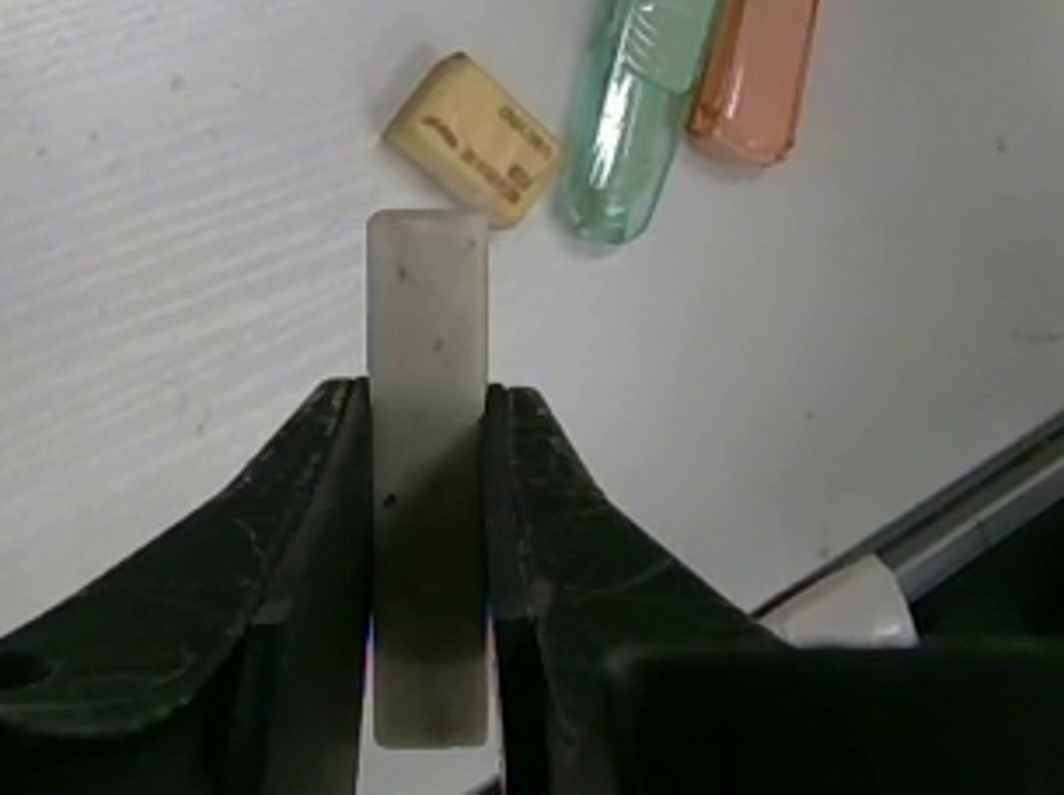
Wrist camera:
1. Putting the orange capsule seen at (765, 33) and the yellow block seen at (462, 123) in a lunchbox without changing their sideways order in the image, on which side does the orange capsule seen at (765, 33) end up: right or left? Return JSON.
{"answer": "right"}
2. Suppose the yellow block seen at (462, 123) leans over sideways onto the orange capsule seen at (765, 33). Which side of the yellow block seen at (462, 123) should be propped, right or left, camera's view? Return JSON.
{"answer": "right"}
